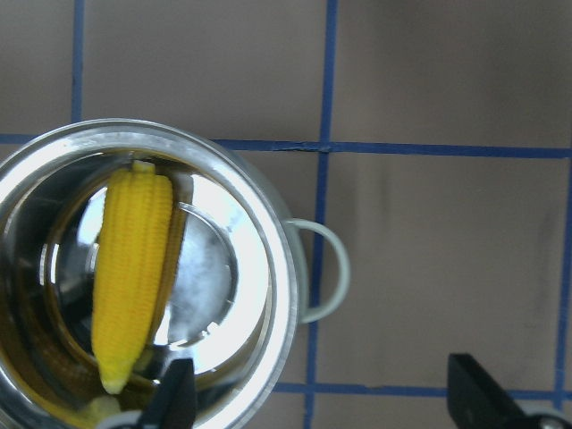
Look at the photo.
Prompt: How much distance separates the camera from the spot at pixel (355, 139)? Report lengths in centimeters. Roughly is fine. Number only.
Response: 39

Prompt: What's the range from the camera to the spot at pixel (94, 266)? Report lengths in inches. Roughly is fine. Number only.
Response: 14

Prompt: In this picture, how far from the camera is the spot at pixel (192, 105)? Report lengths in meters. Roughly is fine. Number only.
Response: 0.40

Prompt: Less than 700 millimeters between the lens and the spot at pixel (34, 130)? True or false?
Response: True

